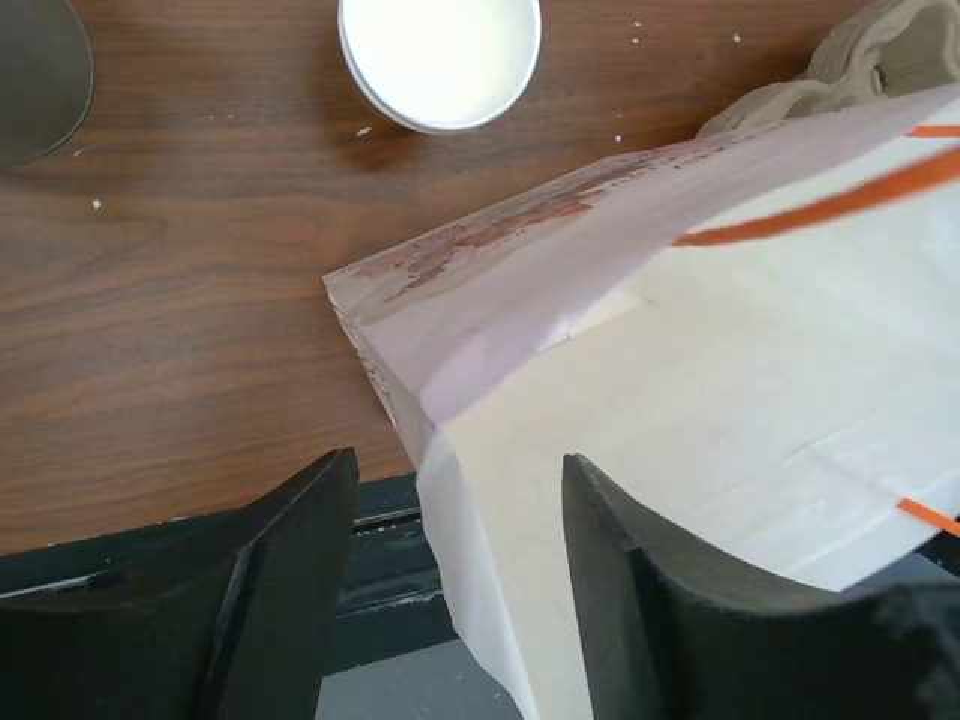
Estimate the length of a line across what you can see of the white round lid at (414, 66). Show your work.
Actual size: about 8.4 cm
Edge pixels: (348, 66), (534, 66)
Size in the image = 534 - 348 = 186 px
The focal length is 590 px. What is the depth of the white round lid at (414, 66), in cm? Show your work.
Distance from the camera = focal length * actual size / size in the image = 590 * 8.4 / 186 = 26.6 cm
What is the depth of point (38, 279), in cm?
31.3
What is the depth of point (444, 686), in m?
0.466
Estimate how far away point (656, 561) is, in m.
0.081
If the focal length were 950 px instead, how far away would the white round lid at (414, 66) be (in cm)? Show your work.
Distance from the camera = focal length * actual size / size in the image = 950 * 8.4 / 186 = 42.9 cm
